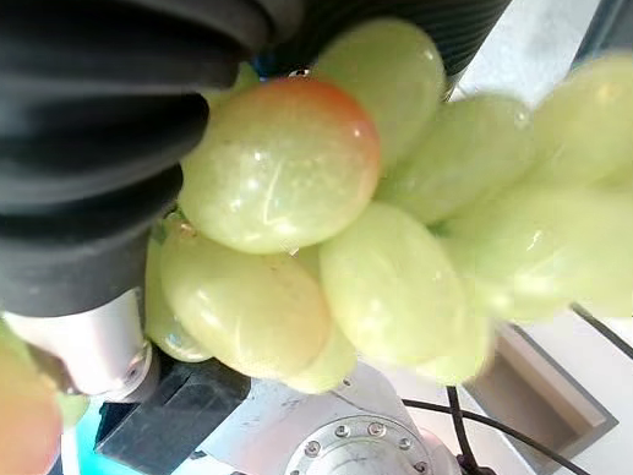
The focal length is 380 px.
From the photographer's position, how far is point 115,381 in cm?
9.0

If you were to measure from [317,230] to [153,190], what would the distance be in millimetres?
30

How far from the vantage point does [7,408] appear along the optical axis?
7.2 centimetres

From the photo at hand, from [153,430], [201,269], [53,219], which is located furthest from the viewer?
[153,430]

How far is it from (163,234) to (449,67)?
8.8 cm

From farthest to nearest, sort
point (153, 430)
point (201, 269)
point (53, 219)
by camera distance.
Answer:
point (153, 430)
point (201, 269)
point (53, 219)

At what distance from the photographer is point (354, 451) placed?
5.89 inches

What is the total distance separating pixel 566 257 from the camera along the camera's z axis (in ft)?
0.262

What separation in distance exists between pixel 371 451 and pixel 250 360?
0.097m

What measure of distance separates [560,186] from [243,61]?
66 millimetres

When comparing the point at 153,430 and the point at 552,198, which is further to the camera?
the point at 153,430

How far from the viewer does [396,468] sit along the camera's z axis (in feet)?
0.506

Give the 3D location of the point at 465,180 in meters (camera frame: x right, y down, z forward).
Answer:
(0.032, -0.012, 0.086)

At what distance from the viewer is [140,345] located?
94 millimetres

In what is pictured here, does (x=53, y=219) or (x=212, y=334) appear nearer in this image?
(x=53, y=219)

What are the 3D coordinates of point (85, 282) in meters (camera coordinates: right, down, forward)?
(-0.038, 0.007, 0.062)

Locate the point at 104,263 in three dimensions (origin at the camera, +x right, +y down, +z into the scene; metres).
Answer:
(-0.034, 0.004, 0.062)

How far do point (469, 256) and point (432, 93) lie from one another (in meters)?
0.035

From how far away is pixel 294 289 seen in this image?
0.085 metres

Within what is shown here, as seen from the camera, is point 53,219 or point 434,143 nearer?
point 53,219

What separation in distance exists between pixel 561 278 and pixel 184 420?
11.3 cm

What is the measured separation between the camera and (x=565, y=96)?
0.088m

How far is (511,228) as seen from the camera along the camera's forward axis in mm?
82
